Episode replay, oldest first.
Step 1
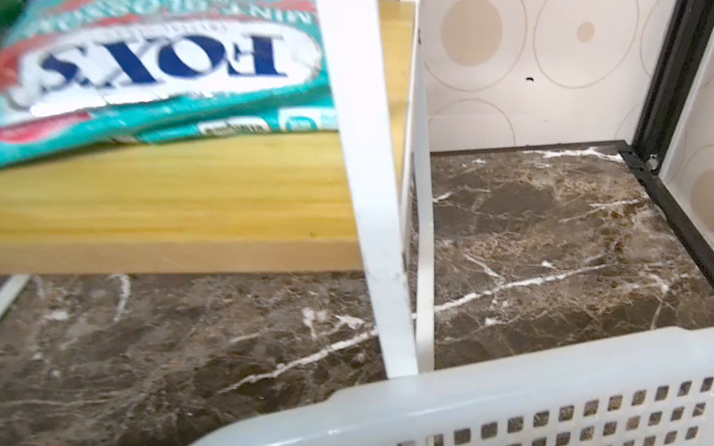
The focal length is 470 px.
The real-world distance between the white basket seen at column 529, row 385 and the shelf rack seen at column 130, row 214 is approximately 13.8 centimetres.
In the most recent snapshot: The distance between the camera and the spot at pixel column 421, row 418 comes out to 16.0 centimetres.
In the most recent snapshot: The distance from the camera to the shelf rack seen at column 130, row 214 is 15.9 centimetres.
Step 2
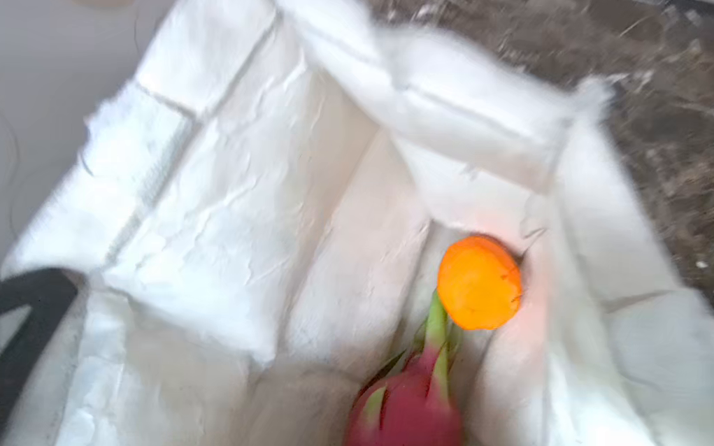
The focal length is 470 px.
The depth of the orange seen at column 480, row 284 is 33.9 centimetres.
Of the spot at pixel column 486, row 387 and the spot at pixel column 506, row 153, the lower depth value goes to the spot at pixel column 506, row 153.
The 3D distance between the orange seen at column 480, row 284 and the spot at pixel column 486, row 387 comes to 7.6 centimetres.
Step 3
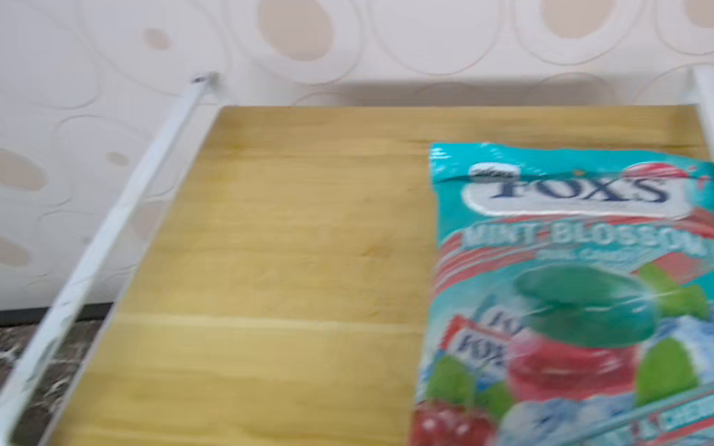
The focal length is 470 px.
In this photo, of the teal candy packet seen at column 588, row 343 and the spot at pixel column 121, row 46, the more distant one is the spot at pixel column 121, row 46.
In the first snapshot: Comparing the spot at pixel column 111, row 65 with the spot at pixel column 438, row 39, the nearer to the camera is the spot at pixel column 111, row 65.
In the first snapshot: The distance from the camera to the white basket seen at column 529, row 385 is 15.9 centimetres.
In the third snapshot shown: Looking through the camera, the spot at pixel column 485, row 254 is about 17.7 centimetres away.
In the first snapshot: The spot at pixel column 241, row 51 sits 18.1 centimetres from the camera.
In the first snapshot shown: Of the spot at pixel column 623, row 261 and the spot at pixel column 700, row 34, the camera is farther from the spot at pixel column 700, row 34.
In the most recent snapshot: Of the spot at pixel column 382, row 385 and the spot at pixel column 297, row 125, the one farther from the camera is the spot at pixel column 297, row 125.
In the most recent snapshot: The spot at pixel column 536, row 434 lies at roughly 13.3 centimetres from the camera.
